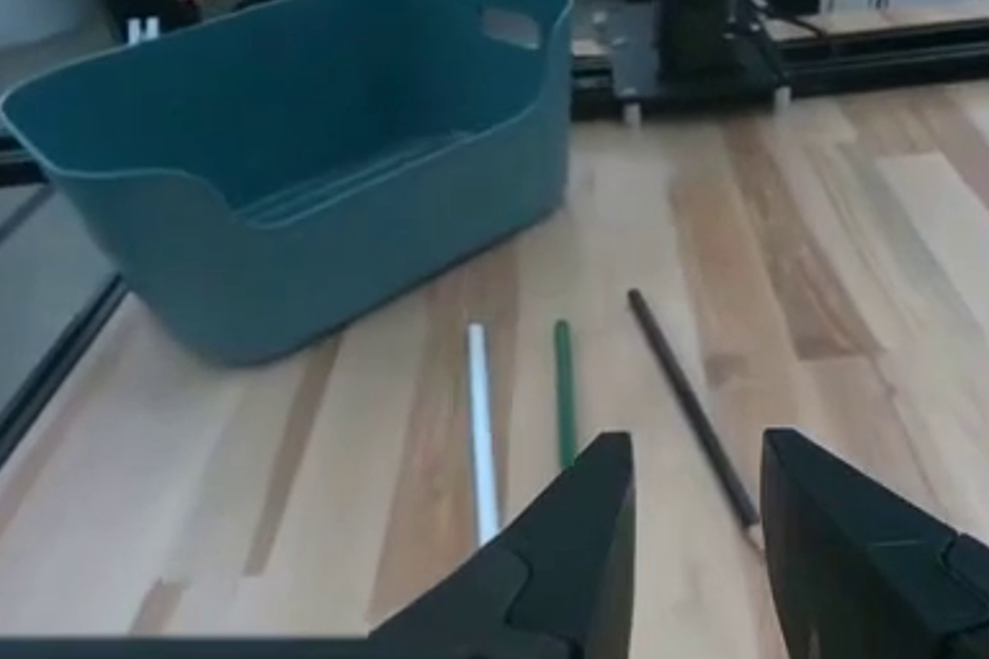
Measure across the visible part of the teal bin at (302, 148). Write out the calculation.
Actual size ≈ 24.2 cm
Opposite edges: (93, 234), (568, 88)
Size in the image = √((568 - 93)² + (234 - 88)²) = 497 px
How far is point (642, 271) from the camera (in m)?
0.456
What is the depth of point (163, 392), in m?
0.407
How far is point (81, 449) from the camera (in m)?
0.378
